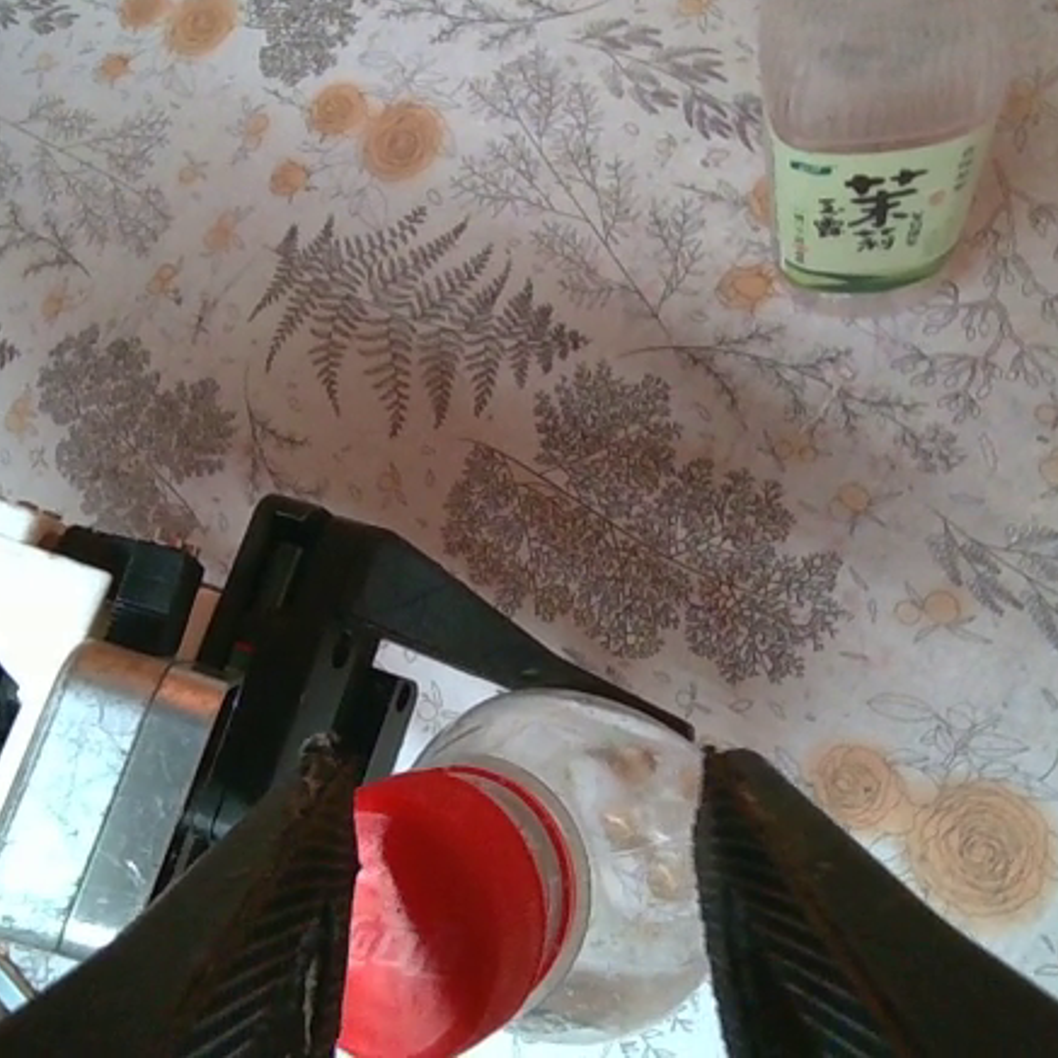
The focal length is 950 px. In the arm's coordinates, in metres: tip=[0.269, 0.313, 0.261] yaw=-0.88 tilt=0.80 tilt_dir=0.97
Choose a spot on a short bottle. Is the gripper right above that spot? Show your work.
Short bottle: at (630, 829)
Where the gripper would land: (632, 786)
Gap right in the picture ≈ -0.001 m
Gap up in the picture ≈ -0.006 m
Picture right, in the arm's axes = (cos(yaw), sin(yaw)) = (cos(-0.88), sin(-0.88)) = (0.637, -0.771)
Picture up, in the arm's axes = (-sin(yaw), cos(yaw)) = (0.771, 0.637)
Move = gap right * picture right + gap up * picture up = -0.001 * (0.637, -0.771) + (-0.006) * (0.771, 0.637) = (-0.005, -0.003) m
New position = tip + move = (0.269, 0.313) + (-0.005, -0.003) = (0.264, 0.310) m
Length of the move = sqrt((-0.005)^2 + (-0.003)^2) = 0.006 m
Lined up (within 0.02 m)? 0.006 < 0.02, so yes
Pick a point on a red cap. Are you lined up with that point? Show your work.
Red cap: at (456, 904)
Where the gripper would land: (632, 786)
Gap right in the picture ≈ -0.010 m
Gap up in the picture ≈ -0.011 m
Picture right, in the arm's axes = (cos(yaw), sin(yaw)) = (cos(-0.88), sin(-0.88)) = (0.637, -0.771)
Picture up, in the arm's axes = (-sin(yaw), cos(yaw)) = (0.771, 0.637)
Move = gap right * picture right + gap up * picture up = -0.010 * (0.637, -0.771) + (-0.011) * (0.771, 0.637) = (-0.015, 0.001) m
New position = tip + move = (0.269, 0.313) + (-0.015, 0.001) = (0.254, 0.314) m
Length of the move = sqrt((-0.015)^2 + 0.001^2) = 0.015 m
Lined up (within 0.02 m)? 0.015 < 0.02, so yes
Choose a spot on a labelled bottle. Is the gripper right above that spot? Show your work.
Labelled bottle: at (884, 90)
Where the gripper would land: (632, 786)
Gap right in the picture ≈ 0.061 m
Gap up in the picture ≈ 0.160 m
Picture right, in the arm's axes = (cos(yaw), sin(yaw)) = (cos(-0.88), sin(-0.88)) = (0.637, -0.771)
Picture up, in the arm's axes = (-sin(yaw), cos(yaw)) = (0.771, 0.637)
Move = gap right * picture right + gap up * picture up = 0.061 * (0.637, -0.771) + 0.160 * (0.771, 0.637) = (0.162, 0.055) m
New position = tip + move = (0.269, 0.313) + (0.162, 0.055) = (0.431, 0.368) m
Length of the move = sqrt(0.162^2 + 0.055^2) = 0.171 m
Lined up (within 0.02 m)? 0.171 >= 0.02, so no
